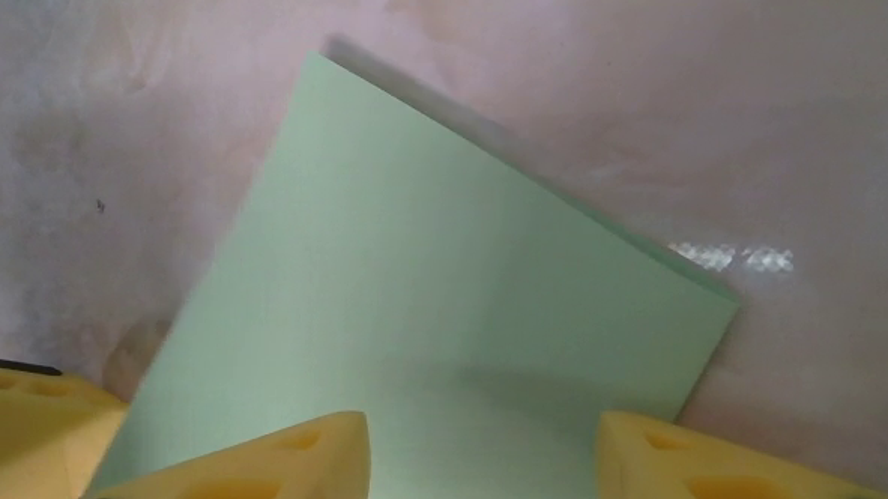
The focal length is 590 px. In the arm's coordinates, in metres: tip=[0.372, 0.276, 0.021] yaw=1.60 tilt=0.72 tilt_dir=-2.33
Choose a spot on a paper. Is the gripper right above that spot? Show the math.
Paper: at (434, 286)
Spot straight below the gripper: (514, 423)
Error right in the picture ≈ -0.016 m
Error up in the picture ≈ 0.023 m
Picture right, in the arm's axes = (cos(yaw), sin(yaw)) = (cos(1.60), sin(1.60)) = (-0.029, 1.000)
Picture up, in the arm's axes = (-sin(yaw), cos(yaw)) = (-1.000, -0.029)
Move = error right × picture right + error up × picture up = -0.016 × (-0.029, 1.000) + 0.023 × (-1.000, -0.029) = (-0.023, -0.017) m
Goal = tip + move = (0.372, 0.276) + (-0.023, -0.017) = (0.349, 0.259) m
Length of the move = √((-0.023)² + (-0.017)²) = 0.029 m
Lined up (within 0.02 m)? 0.029 ≥ 0.02, so no
